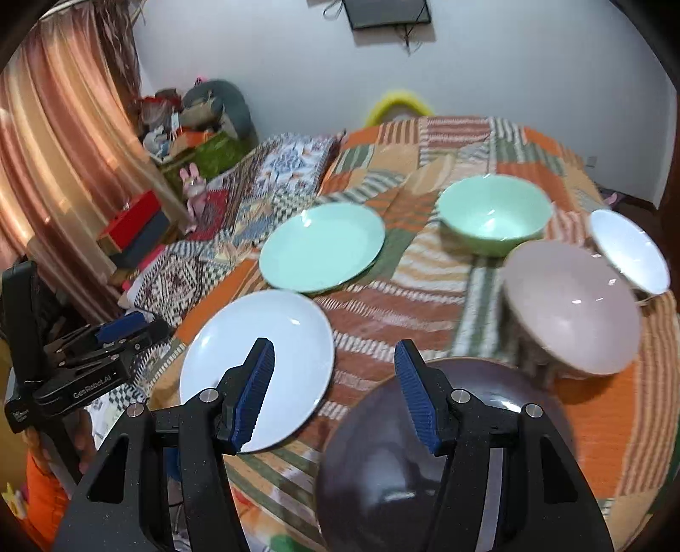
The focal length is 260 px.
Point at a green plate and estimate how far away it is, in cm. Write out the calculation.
Position in the image: (321, 246)
Edge pixels: (265, 280), (378, 215)
Size in pixels = √((378 - 265)² + (280 - 215)²) = 130 px
Physical size ≈ 18.3 cm
Depth = focal length × physical size / size in pixels = 260 × 18.3 / 130 = 36.6 cm
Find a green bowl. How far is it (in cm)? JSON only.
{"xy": [493, 212], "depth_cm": 29.2}
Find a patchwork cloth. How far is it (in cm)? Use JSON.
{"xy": [425, 293], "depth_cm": 26.2}
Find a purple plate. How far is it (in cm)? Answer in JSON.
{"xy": [408, 476], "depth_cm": 13.8}
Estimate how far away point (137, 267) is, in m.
0.689
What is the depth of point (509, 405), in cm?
15.1
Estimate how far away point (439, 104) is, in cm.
106.1
